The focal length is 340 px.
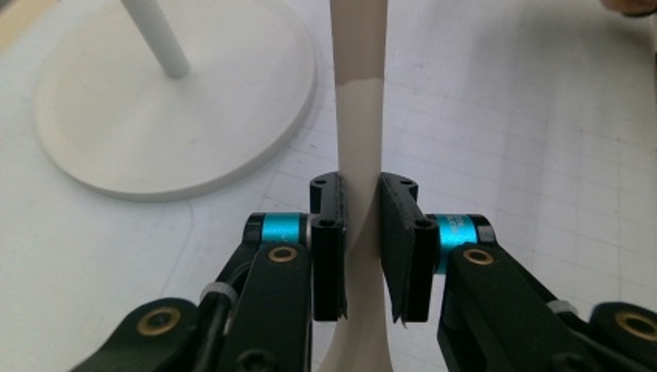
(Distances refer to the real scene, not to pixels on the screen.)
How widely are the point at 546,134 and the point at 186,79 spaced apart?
263mm

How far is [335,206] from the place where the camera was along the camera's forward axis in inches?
3.11

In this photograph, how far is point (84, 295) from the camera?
0.648 ft

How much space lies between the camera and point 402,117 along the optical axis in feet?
0.801

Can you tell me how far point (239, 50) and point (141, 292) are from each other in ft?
0.606

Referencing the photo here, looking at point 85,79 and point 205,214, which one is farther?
point 85,79

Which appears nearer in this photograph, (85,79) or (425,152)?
(425,152)

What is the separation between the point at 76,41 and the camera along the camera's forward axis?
0.888 feet

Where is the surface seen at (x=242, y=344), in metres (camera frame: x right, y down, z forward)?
(-0.012, 0.022, 0.047)

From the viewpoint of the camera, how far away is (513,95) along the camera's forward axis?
0.819 feet

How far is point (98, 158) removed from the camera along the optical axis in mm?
222

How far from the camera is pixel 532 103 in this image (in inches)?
9.68

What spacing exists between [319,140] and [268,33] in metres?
0.104

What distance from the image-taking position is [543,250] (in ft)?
0.658

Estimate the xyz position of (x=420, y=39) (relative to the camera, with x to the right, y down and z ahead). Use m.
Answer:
(0.076, -0.121, 0.276)

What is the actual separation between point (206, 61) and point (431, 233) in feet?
0.800

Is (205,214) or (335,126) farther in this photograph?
(335,126)
